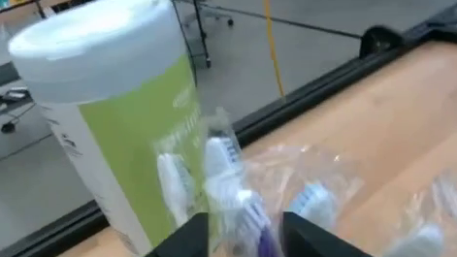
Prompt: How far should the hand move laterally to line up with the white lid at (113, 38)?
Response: 6.4 cm to the left, roughly.

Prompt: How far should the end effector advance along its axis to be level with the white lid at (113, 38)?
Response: Close to 8.2 cm.

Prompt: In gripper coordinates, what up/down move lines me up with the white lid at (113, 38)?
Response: Move the gripper 6.3 cm up.

